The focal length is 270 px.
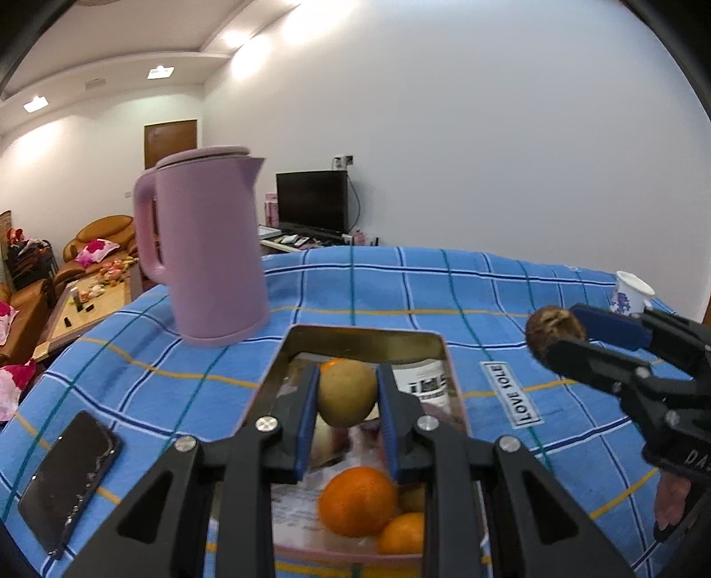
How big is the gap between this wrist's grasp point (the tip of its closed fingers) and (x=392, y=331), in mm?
131

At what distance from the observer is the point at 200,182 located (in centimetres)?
22.7

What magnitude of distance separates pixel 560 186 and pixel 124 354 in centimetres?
160.7

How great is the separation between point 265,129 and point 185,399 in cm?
275.0

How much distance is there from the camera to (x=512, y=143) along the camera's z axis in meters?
1.014

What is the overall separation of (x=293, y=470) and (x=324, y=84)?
7.602ft

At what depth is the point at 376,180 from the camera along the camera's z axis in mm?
1646

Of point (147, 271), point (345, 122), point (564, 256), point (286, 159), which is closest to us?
point (147, 271)

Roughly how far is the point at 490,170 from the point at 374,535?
1522mm

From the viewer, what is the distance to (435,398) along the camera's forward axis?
22.8 centimetres

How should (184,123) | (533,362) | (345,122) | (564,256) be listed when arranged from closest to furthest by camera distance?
(533,362) < (564,256) < (345,122) < (184,123)

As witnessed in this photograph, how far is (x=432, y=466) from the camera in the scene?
6.3 cm

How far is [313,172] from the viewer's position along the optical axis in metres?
1.787

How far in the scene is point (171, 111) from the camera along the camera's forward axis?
2656 mm

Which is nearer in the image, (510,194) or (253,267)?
(253,267)

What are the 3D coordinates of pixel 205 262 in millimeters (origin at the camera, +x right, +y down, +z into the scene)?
(-155, -46, 264)

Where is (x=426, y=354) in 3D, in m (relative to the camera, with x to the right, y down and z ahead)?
(0.079, 0.051, 0.265)

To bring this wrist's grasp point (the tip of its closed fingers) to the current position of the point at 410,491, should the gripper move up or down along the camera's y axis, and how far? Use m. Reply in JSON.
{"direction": "down", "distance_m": 0.078}

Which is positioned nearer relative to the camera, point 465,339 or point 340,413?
point 340,413

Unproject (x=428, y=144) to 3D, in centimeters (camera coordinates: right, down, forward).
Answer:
(46.4, -92.0, 132.4)

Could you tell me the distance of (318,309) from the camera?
1.256 feet

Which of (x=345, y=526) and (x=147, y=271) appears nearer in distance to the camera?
(x=345, y=526)

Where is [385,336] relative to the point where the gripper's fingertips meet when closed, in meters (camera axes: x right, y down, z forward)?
(0.036, -0.004, 0.129)

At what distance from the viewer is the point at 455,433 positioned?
0.071 metres

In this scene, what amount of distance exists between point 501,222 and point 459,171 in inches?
14.21

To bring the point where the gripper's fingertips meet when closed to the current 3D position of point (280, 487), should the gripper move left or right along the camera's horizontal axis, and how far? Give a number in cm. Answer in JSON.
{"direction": "left", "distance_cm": 4.7}

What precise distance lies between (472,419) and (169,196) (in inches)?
14.57
